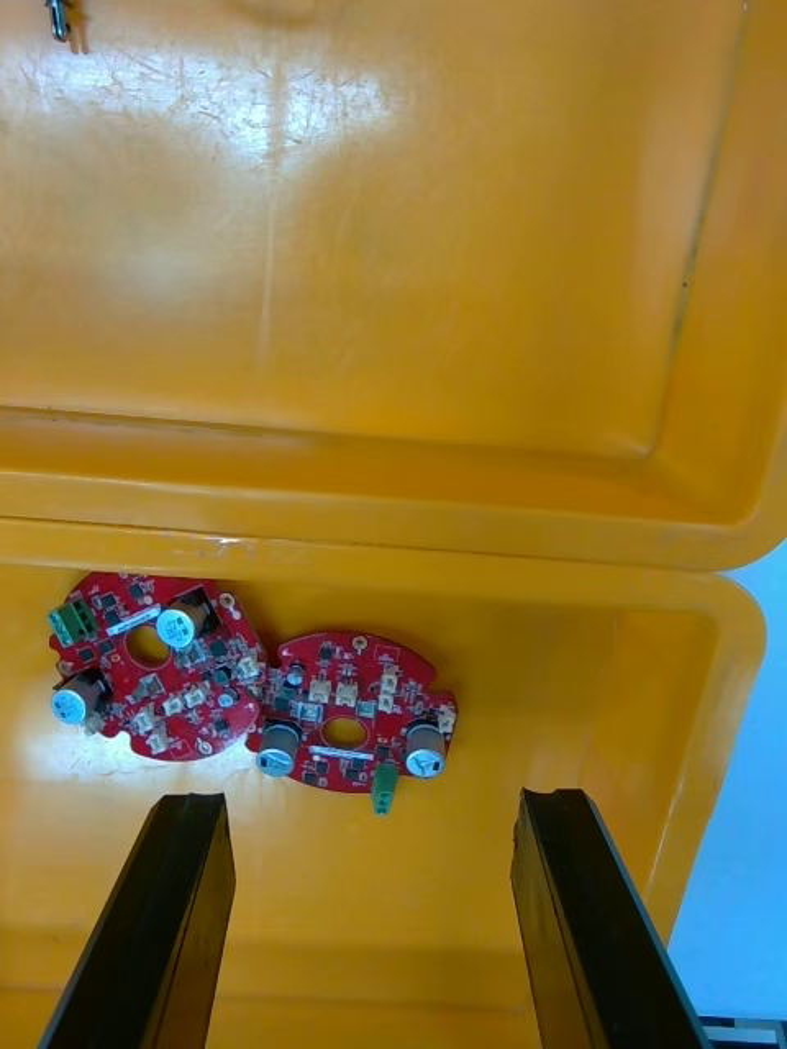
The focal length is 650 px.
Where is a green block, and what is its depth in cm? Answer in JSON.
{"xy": [384, 784], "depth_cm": 28.4}
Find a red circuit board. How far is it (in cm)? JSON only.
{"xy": [209, 694], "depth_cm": 26.7}
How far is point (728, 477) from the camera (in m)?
0.20
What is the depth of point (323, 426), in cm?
24.8
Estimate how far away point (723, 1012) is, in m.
0.35
